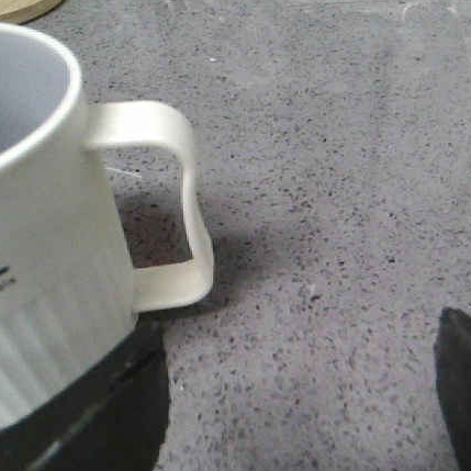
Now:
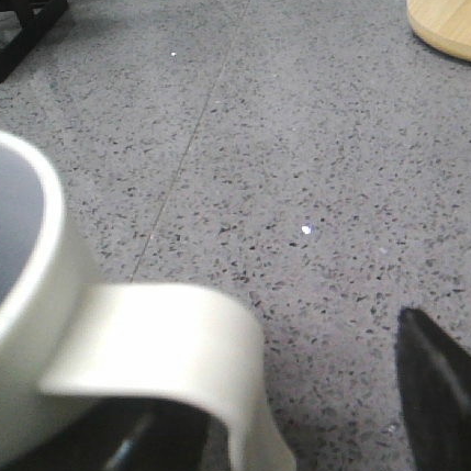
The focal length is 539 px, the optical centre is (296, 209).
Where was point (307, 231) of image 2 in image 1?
out of view
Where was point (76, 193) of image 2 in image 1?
out of view
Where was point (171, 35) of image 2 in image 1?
out of view
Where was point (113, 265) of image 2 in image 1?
out of view
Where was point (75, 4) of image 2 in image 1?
out of view
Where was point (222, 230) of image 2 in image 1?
out of view
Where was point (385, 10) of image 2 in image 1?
out of view
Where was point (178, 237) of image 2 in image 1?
out of view
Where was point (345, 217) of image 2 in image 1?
out of view
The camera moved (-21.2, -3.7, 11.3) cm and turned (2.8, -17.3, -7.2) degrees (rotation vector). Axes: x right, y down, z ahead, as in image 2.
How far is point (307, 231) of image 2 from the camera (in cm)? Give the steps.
Match in image 1: out of view, so can't triangulate
Estimated depth ≈ 20.8 cm
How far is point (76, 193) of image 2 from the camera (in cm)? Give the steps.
Match in image 1: out of view, so can't triangulate
Estimated depth ≈ 24.2 cm
